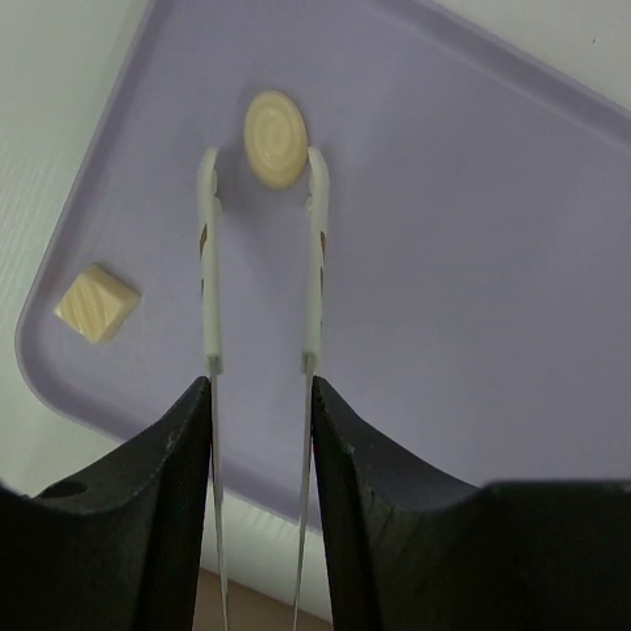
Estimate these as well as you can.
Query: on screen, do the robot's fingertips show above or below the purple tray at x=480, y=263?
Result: Below
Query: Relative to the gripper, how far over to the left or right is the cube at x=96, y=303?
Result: Left 70 millimeters
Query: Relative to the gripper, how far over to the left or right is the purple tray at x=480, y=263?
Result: Right 97 millimeters
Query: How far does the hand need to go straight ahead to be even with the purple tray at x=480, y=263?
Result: 83 millimeters
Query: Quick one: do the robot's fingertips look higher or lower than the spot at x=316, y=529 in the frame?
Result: Higher
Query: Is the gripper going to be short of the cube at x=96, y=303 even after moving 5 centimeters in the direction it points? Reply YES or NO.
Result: YES
